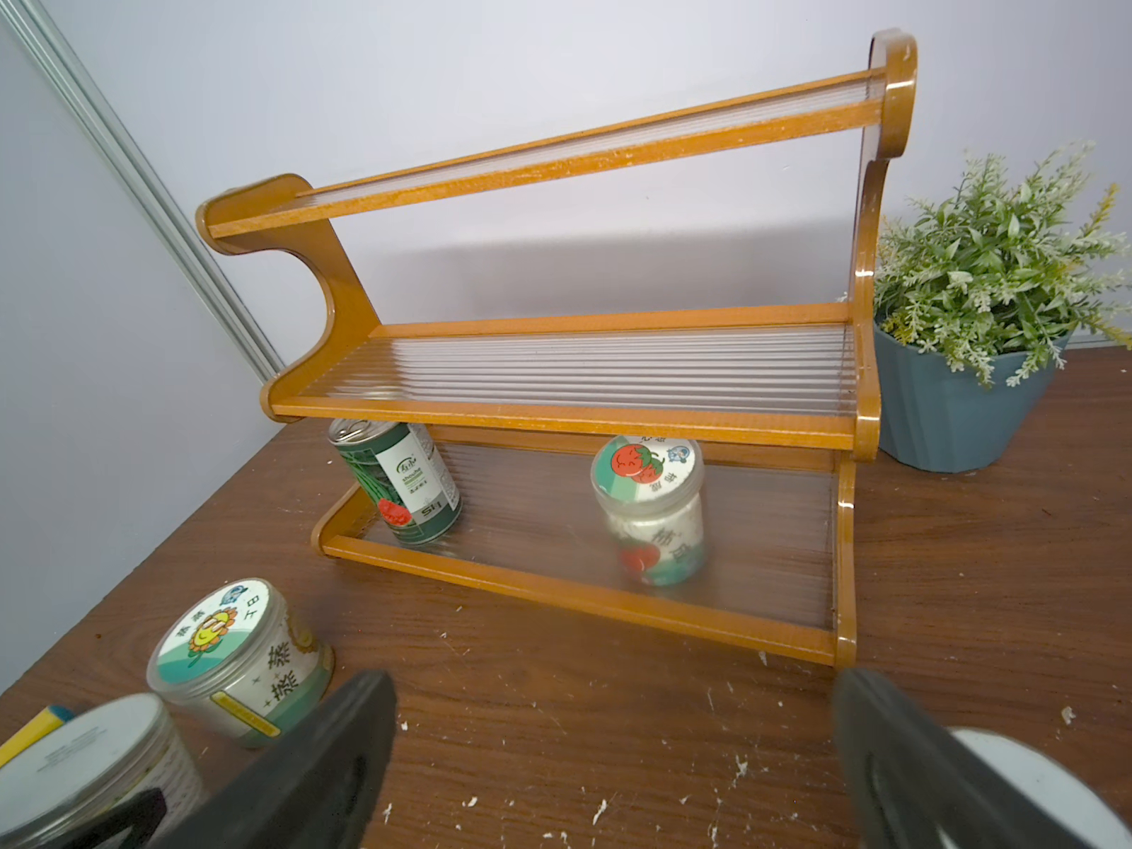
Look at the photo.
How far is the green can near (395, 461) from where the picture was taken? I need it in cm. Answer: The depth is 41.5cm.
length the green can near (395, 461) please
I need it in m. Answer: Somewhere around 0.125m.
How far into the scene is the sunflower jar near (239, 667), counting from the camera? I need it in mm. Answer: Its depth is about 327mm.
